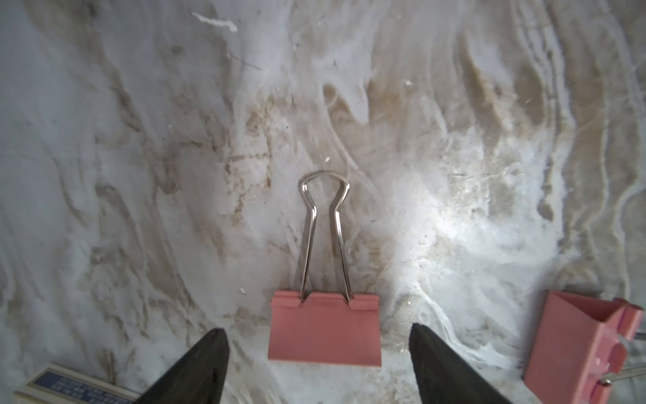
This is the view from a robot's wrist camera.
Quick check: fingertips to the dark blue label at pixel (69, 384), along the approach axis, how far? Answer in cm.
Something like 1.7 centimetres.

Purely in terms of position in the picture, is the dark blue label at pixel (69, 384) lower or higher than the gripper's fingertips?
The dark blue label at pixel (69, 384) is lower in the picture.

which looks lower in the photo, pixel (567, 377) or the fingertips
Pixel (567, 377) is lower in the photo.

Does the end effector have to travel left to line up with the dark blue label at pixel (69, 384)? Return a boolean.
True

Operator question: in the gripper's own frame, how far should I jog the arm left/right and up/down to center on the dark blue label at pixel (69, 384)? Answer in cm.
It's 15.4 centimetres to the left and 6.4 centimetres down.

